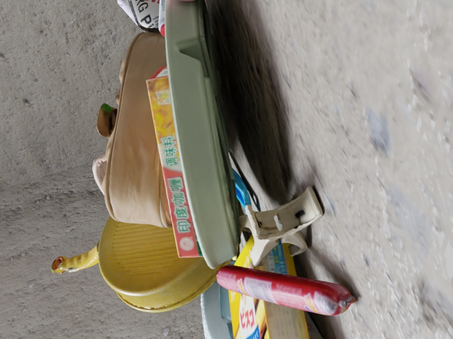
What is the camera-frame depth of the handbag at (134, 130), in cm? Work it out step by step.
Opposite edges: (141, 32), (146, 225)
Real span across the view ~ 20.8 cm
Apparent span = sqrt((146 - 141)**2 + (225 - 32)**2) = 193 px
Focal length ~ 540 px
Depth = focal length * real span / apparent span = 540 * 20.8 / 193 = 58.2 cm
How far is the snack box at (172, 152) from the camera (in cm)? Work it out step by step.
Opposite edges: (156, 72), (190, 257)
Real span across the view ~ 16.5 cm
Apparent span = sqrt((190 - 156)**2 + (257 - 72)**2) = 188 px
Depth = focal length * real span / apparent span = 540 * 16.5 / 188 = 47.4 cm
